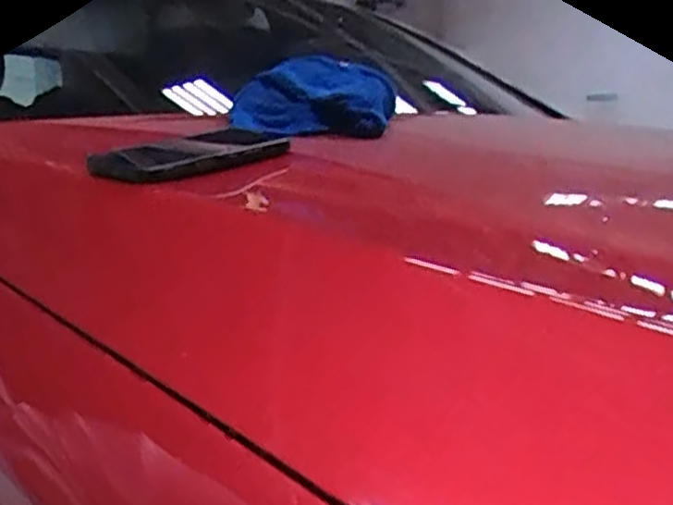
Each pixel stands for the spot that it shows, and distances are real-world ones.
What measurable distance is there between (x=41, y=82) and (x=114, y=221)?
1.376 meters

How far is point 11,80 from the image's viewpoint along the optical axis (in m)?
2.180

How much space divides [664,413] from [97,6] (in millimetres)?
2058

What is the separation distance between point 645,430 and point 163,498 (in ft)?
0.815

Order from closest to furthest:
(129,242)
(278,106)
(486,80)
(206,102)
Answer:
(278,106) → (129,242) → (486,80) → (206,102)

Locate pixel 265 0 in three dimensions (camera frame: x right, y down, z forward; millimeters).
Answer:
(-212, -757, 2129)

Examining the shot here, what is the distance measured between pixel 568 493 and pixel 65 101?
6.622 feet

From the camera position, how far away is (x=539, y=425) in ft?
1.514

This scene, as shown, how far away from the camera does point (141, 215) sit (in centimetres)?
102.1

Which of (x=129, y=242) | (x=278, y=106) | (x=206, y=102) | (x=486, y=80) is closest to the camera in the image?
(x=278, y=106)

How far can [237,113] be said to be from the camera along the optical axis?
723 millimetres

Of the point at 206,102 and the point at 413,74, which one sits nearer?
the point at 413,74

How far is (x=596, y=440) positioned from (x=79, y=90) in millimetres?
1989

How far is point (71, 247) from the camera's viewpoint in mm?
1034

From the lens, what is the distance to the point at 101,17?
2065 millimetres

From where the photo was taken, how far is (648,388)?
1.130ft

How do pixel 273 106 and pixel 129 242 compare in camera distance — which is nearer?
pixel 273 106

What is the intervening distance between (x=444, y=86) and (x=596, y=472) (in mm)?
1499

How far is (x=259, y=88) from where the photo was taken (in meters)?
0.725

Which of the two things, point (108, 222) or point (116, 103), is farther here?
point (116, 103)

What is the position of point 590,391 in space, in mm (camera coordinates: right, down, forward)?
(141, 77, 395)

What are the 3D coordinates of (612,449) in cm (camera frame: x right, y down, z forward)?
(16.1, 11.5, 41.4)

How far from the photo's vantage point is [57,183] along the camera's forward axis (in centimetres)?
104.9
